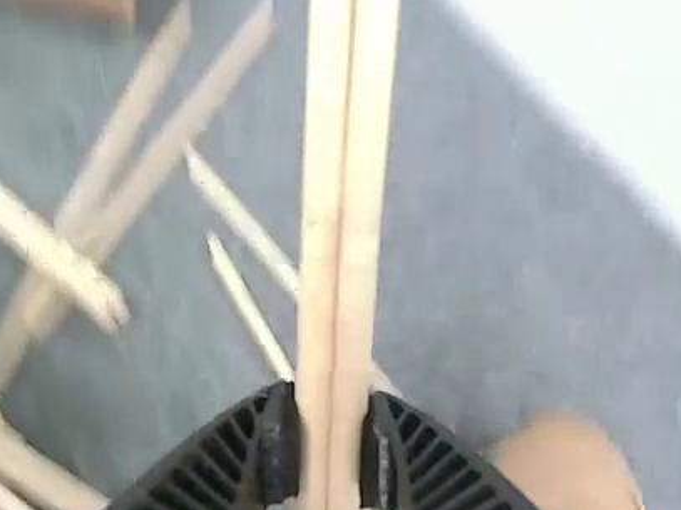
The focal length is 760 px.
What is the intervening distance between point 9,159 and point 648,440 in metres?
0.38

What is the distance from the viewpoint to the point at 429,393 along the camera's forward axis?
39.3 cm

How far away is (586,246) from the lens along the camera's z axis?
0.48m

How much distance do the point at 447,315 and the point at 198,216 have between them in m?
0.14

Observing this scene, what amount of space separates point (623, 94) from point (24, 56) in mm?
323

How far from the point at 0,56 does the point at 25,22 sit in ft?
0.08

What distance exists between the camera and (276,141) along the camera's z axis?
1.378ft

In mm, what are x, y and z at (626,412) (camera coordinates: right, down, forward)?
(170, 93, 443)

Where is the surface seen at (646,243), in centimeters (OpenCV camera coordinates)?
(20.7, -0.8, 50.9)

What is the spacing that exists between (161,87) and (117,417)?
0.572 feet

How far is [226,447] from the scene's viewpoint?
0.11m

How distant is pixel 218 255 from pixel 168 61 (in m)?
0.11

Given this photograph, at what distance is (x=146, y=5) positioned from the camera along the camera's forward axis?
16.57 inches

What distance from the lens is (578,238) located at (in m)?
0.48

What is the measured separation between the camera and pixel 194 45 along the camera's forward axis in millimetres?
423

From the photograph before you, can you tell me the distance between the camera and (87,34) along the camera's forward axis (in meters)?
0.40

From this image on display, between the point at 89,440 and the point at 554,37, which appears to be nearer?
the point at 89,440

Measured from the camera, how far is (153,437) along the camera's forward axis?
12.88 inches

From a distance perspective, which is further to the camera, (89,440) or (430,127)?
(430,127)

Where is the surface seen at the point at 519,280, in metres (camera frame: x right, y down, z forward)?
(0.107, 0.015, 0.451)
